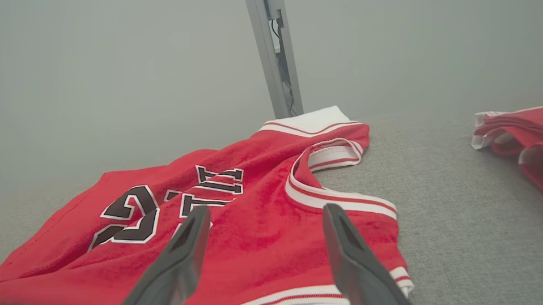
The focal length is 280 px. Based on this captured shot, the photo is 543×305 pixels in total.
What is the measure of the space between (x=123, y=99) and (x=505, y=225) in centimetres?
74.4

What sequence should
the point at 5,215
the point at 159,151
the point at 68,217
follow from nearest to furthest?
1. the point at 68,217
2. the point at 5,215
3. the point at 159,151

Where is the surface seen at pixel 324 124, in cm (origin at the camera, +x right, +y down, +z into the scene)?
(6.5, -3.5, 34.8)

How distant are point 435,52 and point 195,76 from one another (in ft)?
1.75

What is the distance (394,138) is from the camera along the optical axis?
0.32m

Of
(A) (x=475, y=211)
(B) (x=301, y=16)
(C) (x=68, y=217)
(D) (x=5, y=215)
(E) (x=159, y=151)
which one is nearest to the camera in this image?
(A) (x=475, y=211)

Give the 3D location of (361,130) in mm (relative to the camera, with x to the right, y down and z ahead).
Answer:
(102, -24, 323)

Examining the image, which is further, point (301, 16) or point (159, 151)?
point (159, 151)

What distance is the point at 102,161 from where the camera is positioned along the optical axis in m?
0.77

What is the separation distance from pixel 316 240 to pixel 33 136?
88.5 centimetres

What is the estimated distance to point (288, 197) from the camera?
0.791 feet

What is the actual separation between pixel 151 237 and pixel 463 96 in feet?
2.37

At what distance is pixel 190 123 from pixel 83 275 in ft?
1.76

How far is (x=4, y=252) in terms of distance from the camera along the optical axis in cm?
29.4

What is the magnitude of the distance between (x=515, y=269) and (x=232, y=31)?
60.1 cm

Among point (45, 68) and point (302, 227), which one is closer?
point (302, 227)

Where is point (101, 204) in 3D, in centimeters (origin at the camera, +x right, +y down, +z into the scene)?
(-19.5, 6.0, 31.1)

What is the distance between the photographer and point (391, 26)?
1.951 ft

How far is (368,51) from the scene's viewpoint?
2.048 feet

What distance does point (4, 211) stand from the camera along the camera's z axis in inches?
15.94

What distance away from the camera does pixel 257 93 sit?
0.67 m

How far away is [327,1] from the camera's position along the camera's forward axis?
1.910ft

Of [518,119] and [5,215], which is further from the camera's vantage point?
[5,215]
